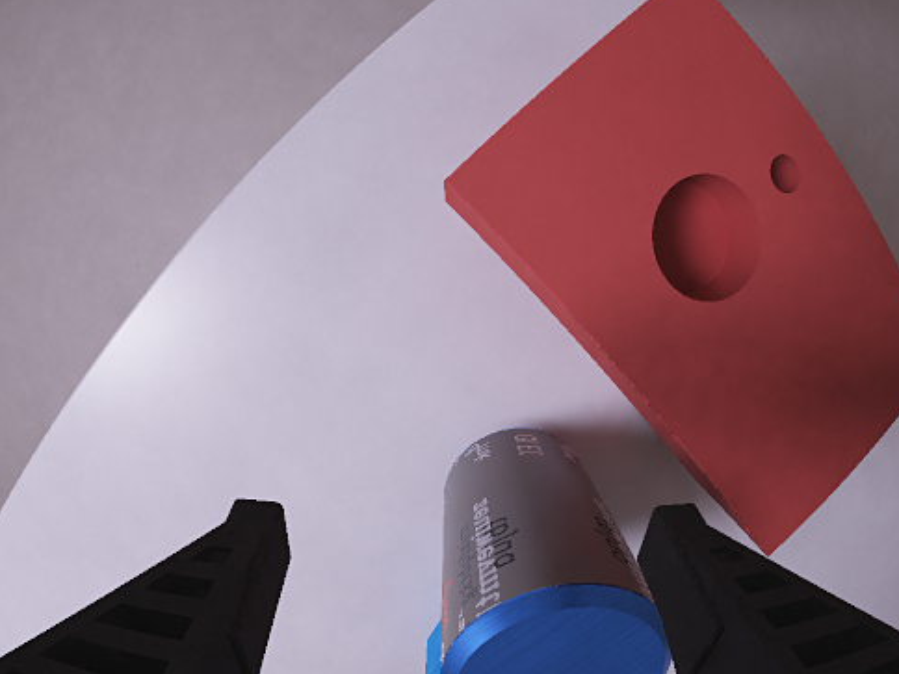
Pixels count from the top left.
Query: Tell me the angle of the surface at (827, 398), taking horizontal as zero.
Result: 0 degrees
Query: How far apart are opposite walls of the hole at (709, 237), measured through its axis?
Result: 3.9cm
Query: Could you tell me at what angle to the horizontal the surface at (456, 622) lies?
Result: 90 degrees
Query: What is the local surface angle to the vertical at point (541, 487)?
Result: 0 degrees
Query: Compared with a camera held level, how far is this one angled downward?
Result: 80 degrees
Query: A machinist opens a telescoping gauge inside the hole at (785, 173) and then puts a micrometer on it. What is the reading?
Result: 1.3cm
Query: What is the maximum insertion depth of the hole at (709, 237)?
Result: 2.2cm
